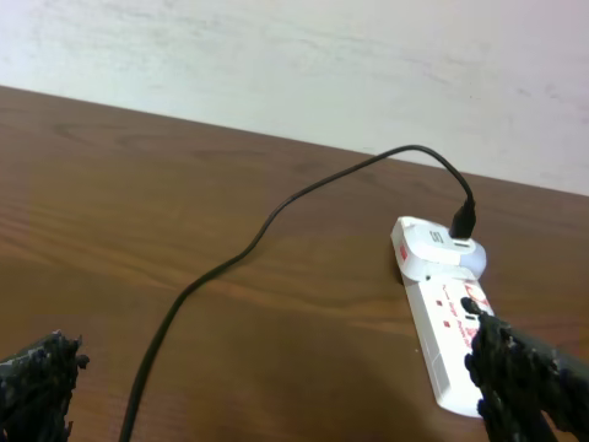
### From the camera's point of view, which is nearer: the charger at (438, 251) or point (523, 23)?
the charger at (438, 251)

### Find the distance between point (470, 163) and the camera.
62.9 centimetres

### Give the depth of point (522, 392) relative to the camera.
7.7 centimetres

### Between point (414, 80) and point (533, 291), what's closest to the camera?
point (533, 291)

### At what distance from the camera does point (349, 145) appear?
62.0 centimetres

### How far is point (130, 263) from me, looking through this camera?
33.3 centimetres

